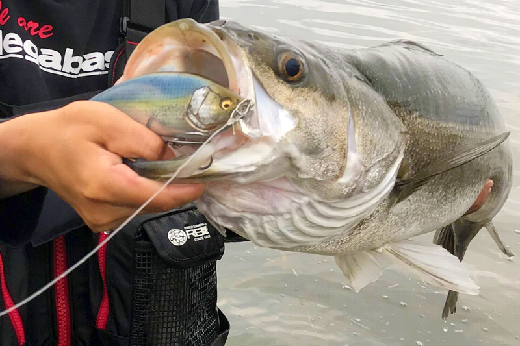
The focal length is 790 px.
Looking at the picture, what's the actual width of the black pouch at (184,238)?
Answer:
Best guess: 12.5 centimeters.
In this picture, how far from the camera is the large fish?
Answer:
Approximately 90.4 centimeters.
